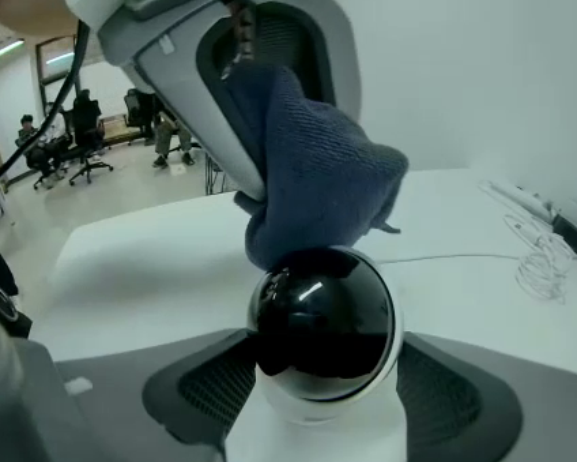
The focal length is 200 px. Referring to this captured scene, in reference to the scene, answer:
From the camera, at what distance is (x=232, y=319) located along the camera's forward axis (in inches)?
7.05

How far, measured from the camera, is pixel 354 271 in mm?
70

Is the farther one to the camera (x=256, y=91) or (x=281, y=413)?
(x=281, y=413)

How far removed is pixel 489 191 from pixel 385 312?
0.705m

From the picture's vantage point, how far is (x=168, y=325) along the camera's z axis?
0.173 m

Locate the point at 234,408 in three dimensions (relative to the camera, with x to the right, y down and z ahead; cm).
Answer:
(-2.4, 6.9, 6.7)

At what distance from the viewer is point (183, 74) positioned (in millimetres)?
74

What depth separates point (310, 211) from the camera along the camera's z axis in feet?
0.239

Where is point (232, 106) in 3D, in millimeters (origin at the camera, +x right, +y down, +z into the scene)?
(-26, -53, 82)

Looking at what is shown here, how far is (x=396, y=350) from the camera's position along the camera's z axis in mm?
57

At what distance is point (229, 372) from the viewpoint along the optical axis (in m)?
0.066

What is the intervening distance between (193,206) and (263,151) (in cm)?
28.6

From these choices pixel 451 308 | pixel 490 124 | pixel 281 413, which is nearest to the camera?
pixel 281 413

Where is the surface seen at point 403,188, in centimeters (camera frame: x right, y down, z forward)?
(25.0, -9.5, 39.9)

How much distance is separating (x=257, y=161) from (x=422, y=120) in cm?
107.5

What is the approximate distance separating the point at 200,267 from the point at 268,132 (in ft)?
0.641

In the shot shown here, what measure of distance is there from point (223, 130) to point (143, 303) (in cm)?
19.7

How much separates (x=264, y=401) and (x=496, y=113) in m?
1.044

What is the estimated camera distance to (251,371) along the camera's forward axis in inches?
3.20

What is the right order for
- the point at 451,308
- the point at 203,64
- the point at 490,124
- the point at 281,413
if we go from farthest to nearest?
1. the point at 490,124
2. the point at 451,308
3. the point at 281,413
4. the point at 203,64

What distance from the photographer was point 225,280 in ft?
0.708

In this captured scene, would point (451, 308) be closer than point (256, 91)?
No

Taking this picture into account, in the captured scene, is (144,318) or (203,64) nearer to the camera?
(203,64)
